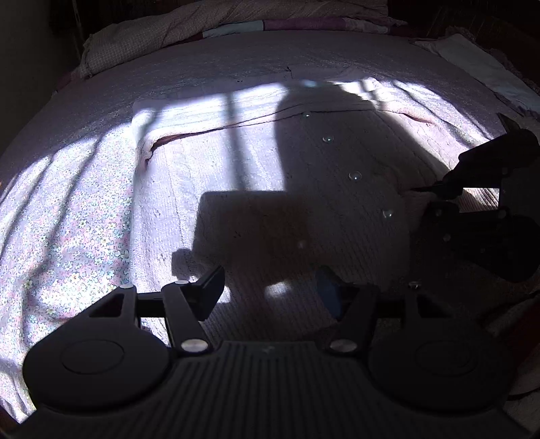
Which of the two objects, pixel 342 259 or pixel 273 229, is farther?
pixel 273 229

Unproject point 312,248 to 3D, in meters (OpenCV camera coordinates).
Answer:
(0.033, 0.029, 0.197)

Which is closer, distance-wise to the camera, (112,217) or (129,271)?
(129,271)

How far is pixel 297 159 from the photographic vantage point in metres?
0.267

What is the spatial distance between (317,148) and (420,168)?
0.127 meters

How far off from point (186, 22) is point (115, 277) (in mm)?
1101

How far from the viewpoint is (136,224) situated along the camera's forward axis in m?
0.213

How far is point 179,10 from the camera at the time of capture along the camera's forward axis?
31.45 inches

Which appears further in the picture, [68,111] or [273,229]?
[68,111]

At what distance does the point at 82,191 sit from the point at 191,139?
0.513 ft

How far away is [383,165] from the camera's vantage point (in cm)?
26.2

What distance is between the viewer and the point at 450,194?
0.210 meters

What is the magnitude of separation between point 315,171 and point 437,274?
0.508 feet

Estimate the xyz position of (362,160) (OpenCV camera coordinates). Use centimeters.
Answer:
(10.3, -5.7, 26.4)

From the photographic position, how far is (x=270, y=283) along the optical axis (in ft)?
0.587

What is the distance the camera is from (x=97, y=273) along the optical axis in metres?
0.181

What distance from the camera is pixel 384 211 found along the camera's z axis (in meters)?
0.215

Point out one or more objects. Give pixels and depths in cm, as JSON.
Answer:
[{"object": "cardigan", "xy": [236, 169], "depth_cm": 26.0}]
